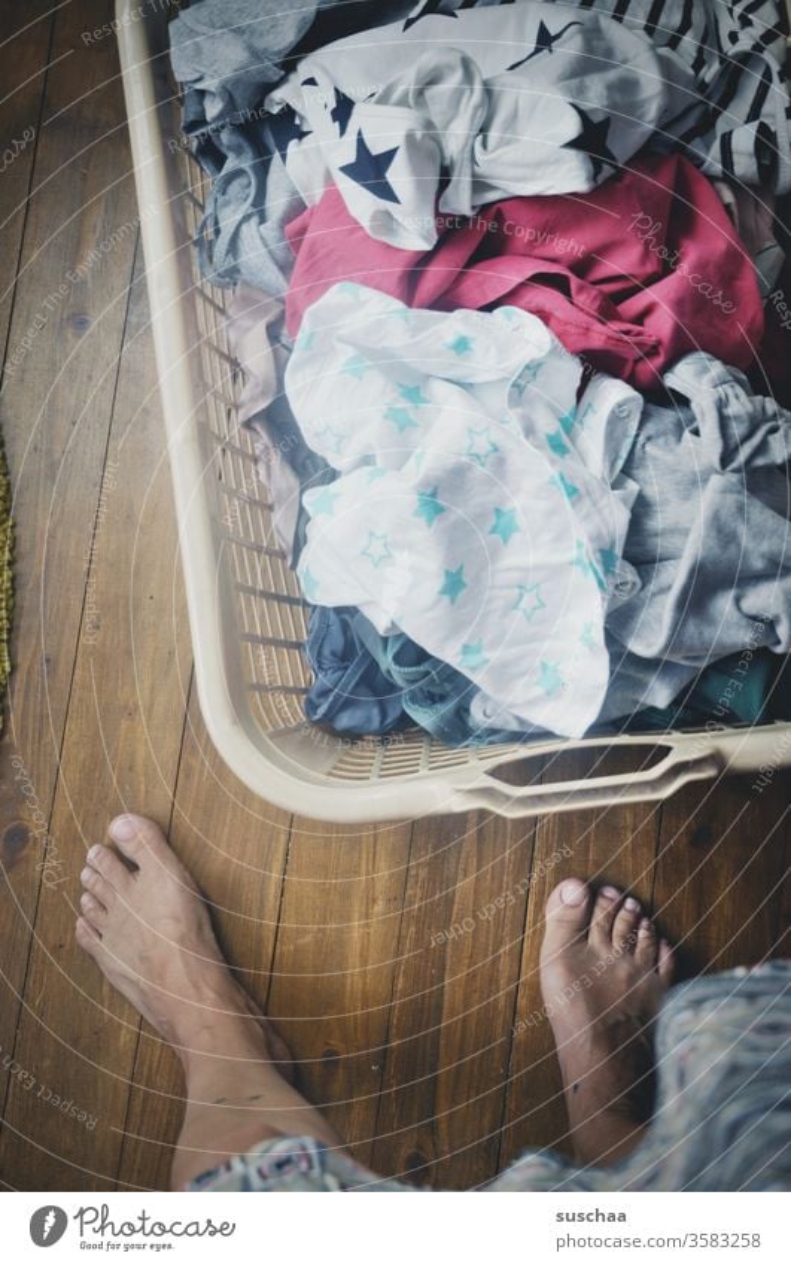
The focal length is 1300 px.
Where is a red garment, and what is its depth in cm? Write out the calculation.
Pixel: (568, 267)
Edge pixels: (291, 245), (755, 280)
Apparent span = √((755 - 291)² + (280 - 245)²) = 465 px
Physical span ≈ 33.0 cm
Distance from the camera = focal length · physical span / apparent span = 1300 · 33.0 / 465 = 92.3 cm
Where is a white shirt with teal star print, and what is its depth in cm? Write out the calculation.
Pixel: (465, 492)
Edge pixels: (344, 282), (590, 720)
Apparent span = √((590 - 344)² + (720 - 282)²) = 502 px
Physical span ≈ 34.6 cm
Distance from the camera = focal length · physical span / apparent span = 1300 · 34.6 / 502 = 89.6 cm
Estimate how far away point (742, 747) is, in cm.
84.7
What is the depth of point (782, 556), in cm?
90.7
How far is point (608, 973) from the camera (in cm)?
108.7
